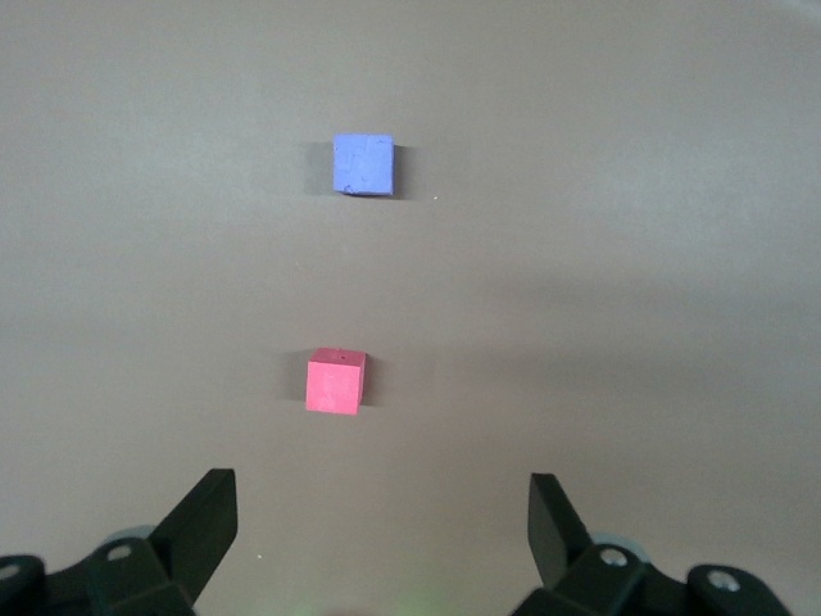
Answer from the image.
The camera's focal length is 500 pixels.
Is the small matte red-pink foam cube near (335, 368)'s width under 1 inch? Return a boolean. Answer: false
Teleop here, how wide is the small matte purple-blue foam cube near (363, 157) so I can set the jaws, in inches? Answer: 2.4
